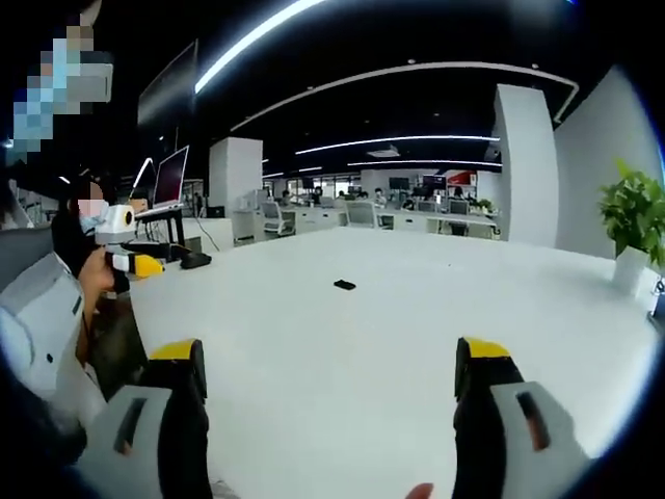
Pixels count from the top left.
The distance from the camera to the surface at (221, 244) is 2147mm.
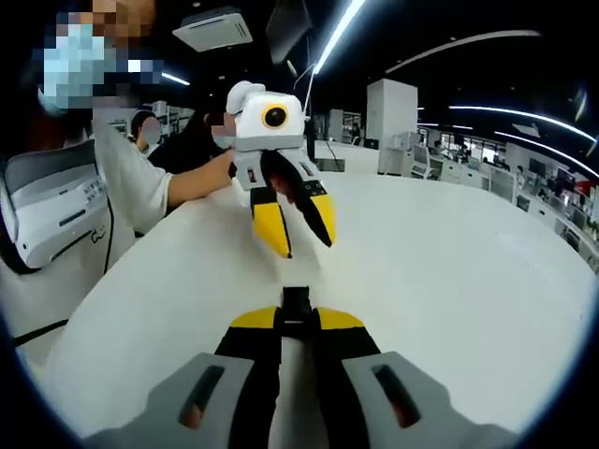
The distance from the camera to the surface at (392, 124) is 3985mm.
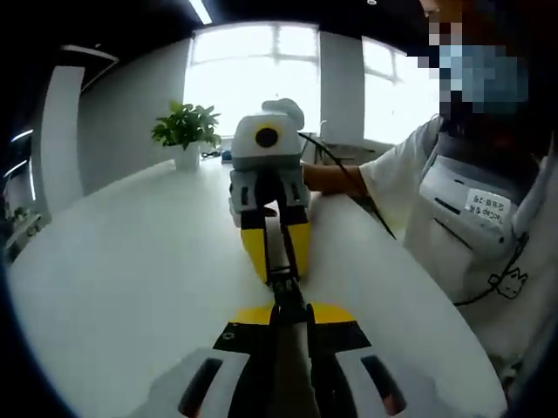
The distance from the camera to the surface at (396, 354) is 88mm.
